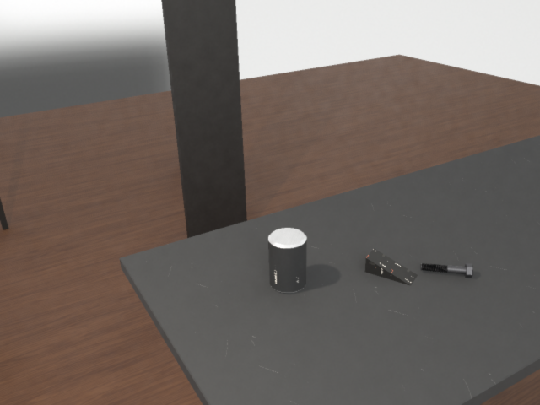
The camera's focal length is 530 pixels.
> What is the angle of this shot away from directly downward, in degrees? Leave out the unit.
64
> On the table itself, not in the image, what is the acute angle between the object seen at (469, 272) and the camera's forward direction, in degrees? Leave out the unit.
78
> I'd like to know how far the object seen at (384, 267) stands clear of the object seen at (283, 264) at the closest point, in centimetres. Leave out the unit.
12.7
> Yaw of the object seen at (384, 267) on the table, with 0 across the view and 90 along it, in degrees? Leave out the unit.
32
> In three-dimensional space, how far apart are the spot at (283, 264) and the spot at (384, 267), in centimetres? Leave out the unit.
21.9
